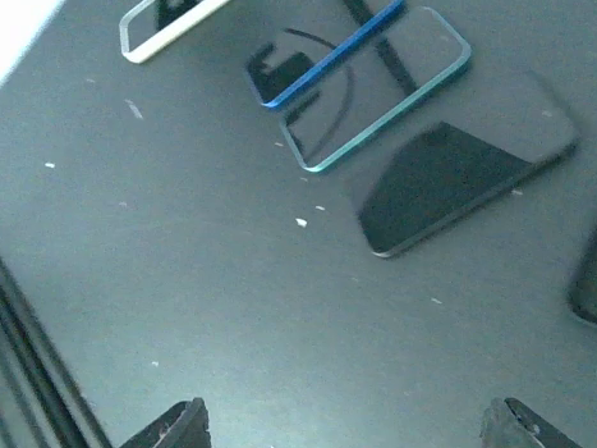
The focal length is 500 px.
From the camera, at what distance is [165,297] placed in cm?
42.0

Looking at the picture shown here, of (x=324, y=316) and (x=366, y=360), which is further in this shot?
(x=324, y=316)

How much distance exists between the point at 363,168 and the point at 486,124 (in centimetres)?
9.0

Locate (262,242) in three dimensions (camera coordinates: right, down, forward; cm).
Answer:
(-2.7, 1.5, 39.0)

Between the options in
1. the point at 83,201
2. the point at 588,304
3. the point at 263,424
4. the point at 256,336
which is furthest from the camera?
the point at 83,201

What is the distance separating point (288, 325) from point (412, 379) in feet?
0.320

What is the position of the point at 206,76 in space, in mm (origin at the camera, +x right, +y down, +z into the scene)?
(-90, -146, 511)

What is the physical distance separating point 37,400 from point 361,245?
0.330m

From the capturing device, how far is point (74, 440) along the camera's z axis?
412 millimetres

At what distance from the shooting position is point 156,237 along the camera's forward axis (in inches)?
17.92

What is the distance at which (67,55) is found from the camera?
68.5 cm

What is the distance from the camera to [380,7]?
41.5 cm

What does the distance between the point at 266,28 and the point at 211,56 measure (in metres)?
0.066

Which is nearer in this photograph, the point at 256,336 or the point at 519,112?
the point at 519,112

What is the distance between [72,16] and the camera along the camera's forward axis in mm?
723

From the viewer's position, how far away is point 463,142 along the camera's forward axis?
12.92 inches

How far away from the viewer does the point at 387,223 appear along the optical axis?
1.096 feet
